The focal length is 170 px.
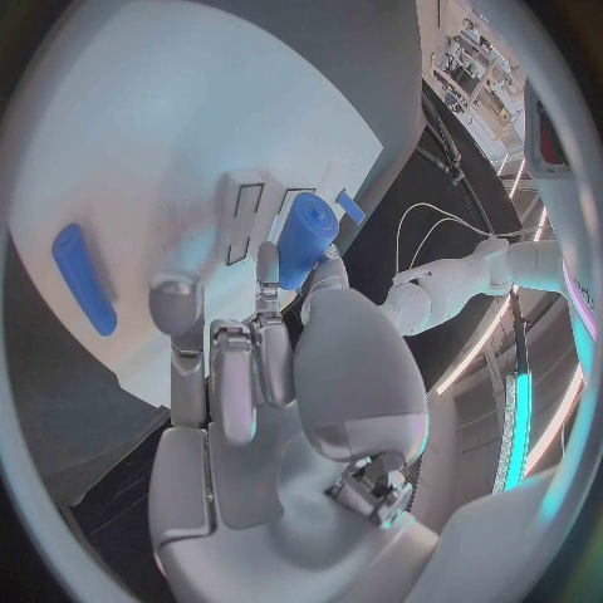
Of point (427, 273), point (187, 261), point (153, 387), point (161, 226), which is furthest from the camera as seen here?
point (427, 273)

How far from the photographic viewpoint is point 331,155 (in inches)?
5.62

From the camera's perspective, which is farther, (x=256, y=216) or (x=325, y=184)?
(x=325, y=184)

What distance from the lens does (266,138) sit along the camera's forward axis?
83 millimetres

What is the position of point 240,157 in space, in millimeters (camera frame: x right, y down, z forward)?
(-31, -65, 80)

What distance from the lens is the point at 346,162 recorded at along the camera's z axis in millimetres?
175

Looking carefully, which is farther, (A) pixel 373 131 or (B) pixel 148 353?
(A) pixel 373 131

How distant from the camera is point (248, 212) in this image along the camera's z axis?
102mm

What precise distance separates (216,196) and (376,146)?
0.846ft

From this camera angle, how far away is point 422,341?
0.95m

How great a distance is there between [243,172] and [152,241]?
6.0 cm

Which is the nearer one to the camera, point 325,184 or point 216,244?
point 216,244

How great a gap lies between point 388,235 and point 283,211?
70.9 cm

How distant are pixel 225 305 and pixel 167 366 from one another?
0.286ft

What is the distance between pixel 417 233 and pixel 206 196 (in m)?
0.78

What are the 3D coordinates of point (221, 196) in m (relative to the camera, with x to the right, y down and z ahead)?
(-0.044, -0.050, 0.089)

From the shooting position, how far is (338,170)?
0.17 meters

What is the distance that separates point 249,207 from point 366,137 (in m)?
0.18

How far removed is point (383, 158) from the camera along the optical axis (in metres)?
0.28

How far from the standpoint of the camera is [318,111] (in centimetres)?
9.2

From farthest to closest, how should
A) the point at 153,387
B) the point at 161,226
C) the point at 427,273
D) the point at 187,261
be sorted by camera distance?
the point at 427,273, the point at 153,387, the point at 187,261, the point at 161,226

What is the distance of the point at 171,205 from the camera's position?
66 millimetres

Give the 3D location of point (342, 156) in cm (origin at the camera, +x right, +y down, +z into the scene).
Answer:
(5.3, -12.9, 15.9)
